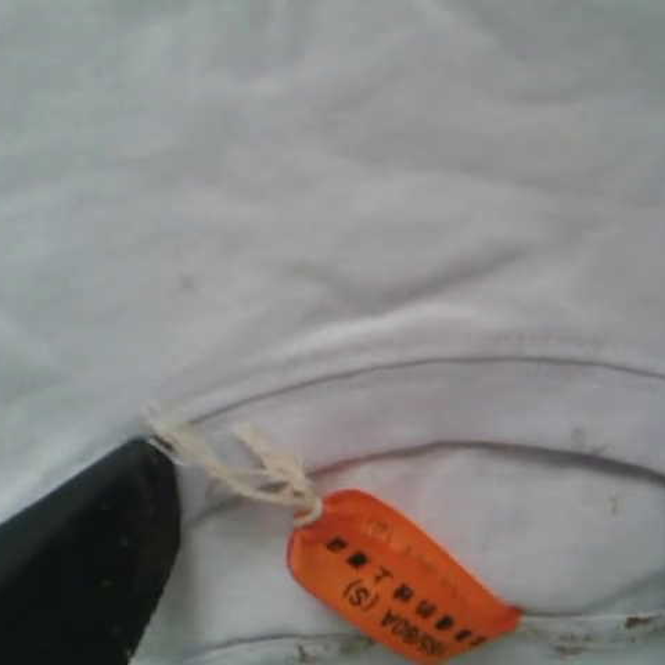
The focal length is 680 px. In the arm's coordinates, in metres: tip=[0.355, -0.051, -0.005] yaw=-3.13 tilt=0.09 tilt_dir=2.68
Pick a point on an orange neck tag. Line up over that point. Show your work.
Orange neck tag: at (401, 582)
Going straight down, the gripper lands at: (429, 457)
Error right in the image ~ -0.006 m
Error up in the image ~ -0.013 m
Image right, in the arm's axes = (cos(yaw), sin(yaw)) = (cos(-3.13), sin(-3.13)) = (-1.000, -0.012)
Image up, in the arm's axes = (-sin(yaw), cos(yaw)) = (0.012, -1.000)
Move = error right * image right + error up * image up = -0.006 * (-1.000, -0.012) + (-0.013) * (0.012, -1.000) = (0.006, 0.013) m
New position = tip + move = (0.355, -0.051) + (0.006, 0.013) = (0.361, -0.038) m
Length of the move = sqrt(0.006**2 + 0.013**2) = 0.014 m
Already lined up (within 0.02 m)? 0.014 < 0.02, so yes
